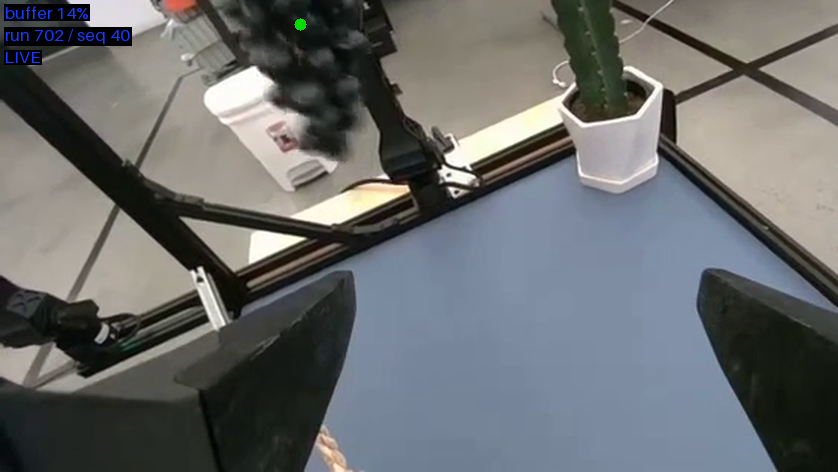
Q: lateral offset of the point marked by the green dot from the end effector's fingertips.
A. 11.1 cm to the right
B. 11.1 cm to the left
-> B. 11.1 cm to the left
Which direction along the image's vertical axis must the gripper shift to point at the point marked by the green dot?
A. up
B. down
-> A. up
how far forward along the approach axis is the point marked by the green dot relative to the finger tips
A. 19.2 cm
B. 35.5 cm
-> A. 19.2 cm
